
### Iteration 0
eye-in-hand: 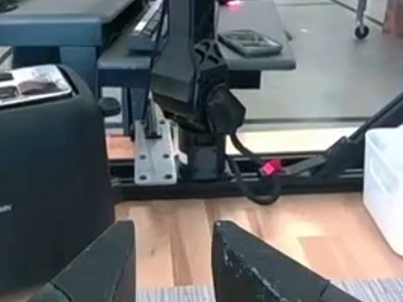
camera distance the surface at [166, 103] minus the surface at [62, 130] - 16.4 cm.

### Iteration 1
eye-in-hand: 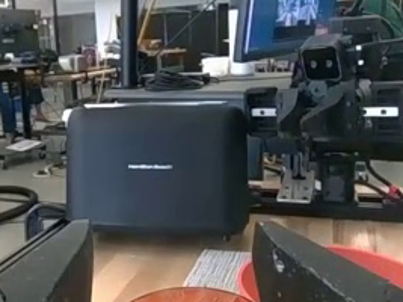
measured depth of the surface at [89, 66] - 484.9 cm.
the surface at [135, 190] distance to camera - 61.4 cm.
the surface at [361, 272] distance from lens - 8.2 cm.
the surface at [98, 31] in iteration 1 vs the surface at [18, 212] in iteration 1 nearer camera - The surface at [18, 212] in iteration 1.
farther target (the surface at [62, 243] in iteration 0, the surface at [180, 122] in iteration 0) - The surface at [180, 122] in iteration 0.
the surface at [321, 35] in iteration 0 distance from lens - 434.6 cm.
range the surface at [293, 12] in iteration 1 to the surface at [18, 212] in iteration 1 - 243.8 cm.
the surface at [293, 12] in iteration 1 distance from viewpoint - 120.1 cm.
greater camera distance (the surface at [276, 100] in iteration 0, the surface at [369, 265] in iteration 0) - The surface at [276, 100] in iteration 0.
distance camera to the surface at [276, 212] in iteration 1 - 77.0 cm.
